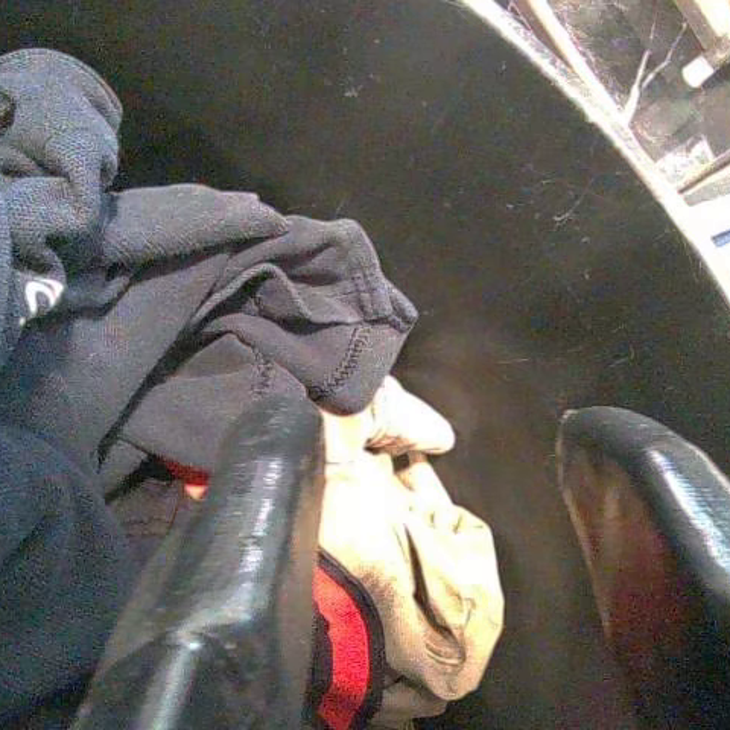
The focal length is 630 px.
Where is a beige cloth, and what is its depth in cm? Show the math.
Position in the image: (420, 554)
Endpoints: (369, 408), (451, 698)
Size in the image = sqrt((451 - 369)^2 + (698 - 408)^2) = 301 px
Actual size ≈ 12.2 cm
Distance = focal length * actual size / size in the image = 630 * 12.2 / 301 = 25.5 cm
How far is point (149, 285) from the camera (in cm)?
19.6
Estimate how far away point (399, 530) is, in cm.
25.6
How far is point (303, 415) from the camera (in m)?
0.088
